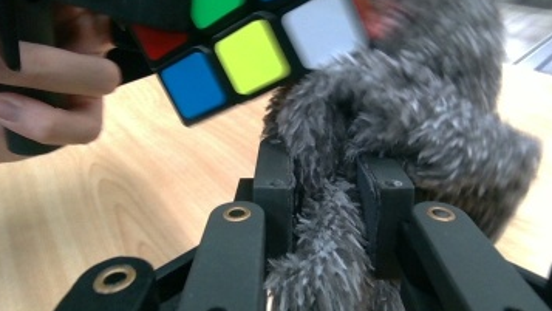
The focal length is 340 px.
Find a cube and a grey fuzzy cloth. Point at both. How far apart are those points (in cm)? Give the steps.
Cube: pixel (251, 41), depth ≈ 8.2 cm
Grey fuzzy cloth: pixel (419, 118), depth ≈ 10.2 cm
Offset across the image ≈ 5.2 cm
Depth offset = 10.2 - 8.2 = 2.0 cm
Distance = √(offset across the image² + depth offset²) = √(5.2² + 2.0²) = 5.6 cm
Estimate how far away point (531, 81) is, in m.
0.395
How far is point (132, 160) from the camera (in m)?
0.311
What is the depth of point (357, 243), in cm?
7.6
